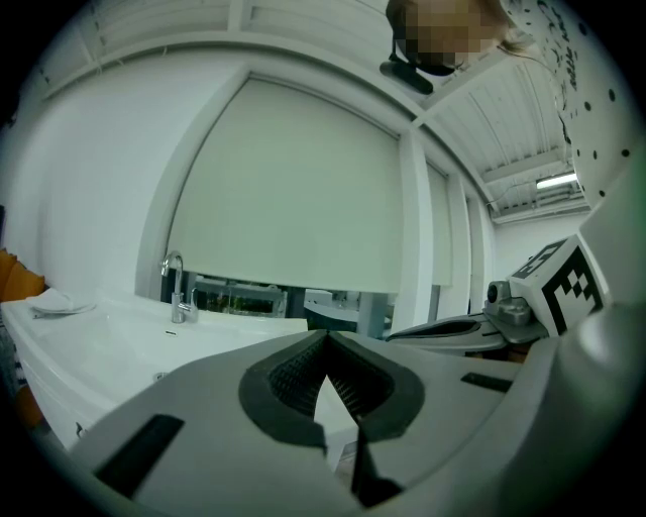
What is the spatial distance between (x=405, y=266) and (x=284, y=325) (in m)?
0.975

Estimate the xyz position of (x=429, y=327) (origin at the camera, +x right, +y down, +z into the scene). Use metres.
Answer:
(0.114, 0.078, 0.136)

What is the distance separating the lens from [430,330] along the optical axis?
5.29 inches

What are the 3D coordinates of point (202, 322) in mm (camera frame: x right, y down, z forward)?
(-458, 253, 459)

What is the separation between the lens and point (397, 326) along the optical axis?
1052mm

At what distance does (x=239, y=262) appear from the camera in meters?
0.716

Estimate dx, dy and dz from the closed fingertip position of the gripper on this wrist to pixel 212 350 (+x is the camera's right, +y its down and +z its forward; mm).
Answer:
(-350, 240, 252)

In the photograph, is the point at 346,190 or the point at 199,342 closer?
the point at 199,342

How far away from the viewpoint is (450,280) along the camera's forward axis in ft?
4.858

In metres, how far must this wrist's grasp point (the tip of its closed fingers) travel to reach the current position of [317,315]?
1.539

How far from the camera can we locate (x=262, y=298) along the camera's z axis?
4.249 feet

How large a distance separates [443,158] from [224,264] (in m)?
2.467

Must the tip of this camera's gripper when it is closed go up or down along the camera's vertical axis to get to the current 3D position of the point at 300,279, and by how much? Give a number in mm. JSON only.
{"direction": "down", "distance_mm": 76}

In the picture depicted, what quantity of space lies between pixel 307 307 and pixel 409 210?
1.368 m

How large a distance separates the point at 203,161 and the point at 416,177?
5.075ft

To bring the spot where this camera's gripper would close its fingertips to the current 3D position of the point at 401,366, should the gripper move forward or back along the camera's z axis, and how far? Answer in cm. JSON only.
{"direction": "back", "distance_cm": 5.8}

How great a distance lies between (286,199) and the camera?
818 mm

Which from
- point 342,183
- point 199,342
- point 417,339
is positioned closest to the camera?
point 417,339

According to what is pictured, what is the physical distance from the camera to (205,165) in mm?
647

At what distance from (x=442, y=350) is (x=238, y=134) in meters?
1.201

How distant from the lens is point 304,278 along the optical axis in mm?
840

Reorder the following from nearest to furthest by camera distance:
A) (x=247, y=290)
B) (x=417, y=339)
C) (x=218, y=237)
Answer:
(x=417, y=339) < (x=218, y=237) < (x=247, y=290)

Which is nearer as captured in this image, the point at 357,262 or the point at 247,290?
the point at 357,262

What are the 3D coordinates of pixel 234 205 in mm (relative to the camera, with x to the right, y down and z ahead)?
(-467, -266, 713)

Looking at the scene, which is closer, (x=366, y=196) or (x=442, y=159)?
(x=366, y=196)

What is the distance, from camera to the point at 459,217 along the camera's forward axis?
1.491m

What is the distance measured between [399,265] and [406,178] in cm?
79.4
